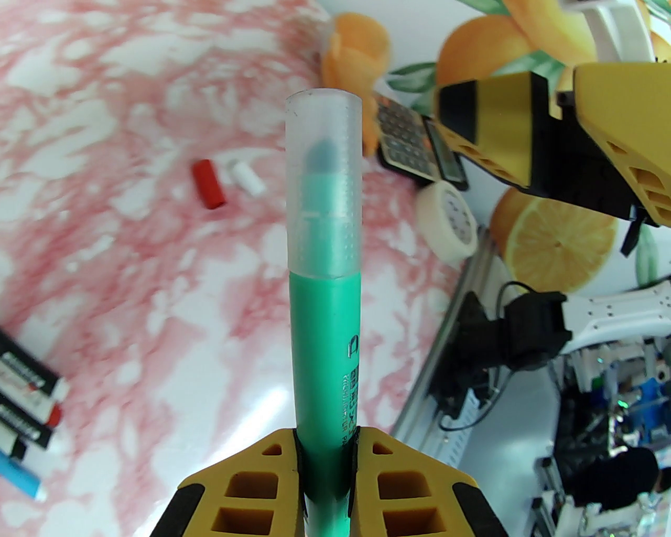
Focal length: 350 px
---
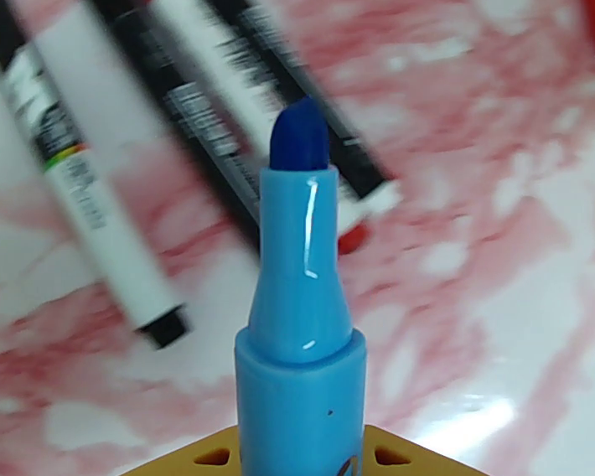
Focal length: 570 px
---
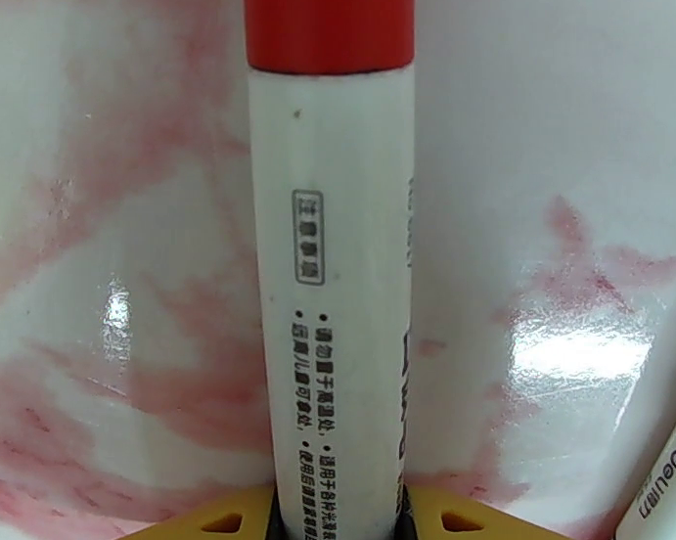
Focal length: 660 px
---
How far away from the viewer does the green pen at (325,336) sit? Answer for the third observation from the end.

roughly 6.8 cm

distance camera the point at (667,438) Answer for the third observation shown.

roughly 9.6 cm

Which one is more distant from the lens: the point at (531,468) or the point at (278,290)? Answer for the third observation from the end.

the point at (531,468)

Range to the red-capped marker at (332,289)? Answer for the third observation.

roughly 6.3 cm

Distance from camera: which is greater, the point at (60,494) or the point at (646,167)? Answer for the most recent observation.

the point at (60,494)

